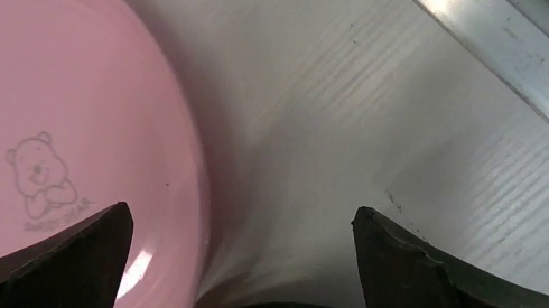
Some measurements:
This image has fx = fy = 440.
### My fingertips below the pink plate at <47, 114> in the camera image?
Yes.

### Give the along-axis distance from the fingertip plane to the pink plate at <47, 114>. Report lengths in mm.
66 mm.

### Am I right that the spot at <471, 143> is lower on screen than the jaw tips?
No.

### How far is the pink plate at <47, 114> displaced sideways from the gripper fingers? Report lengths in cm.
9.3 cm to the left.

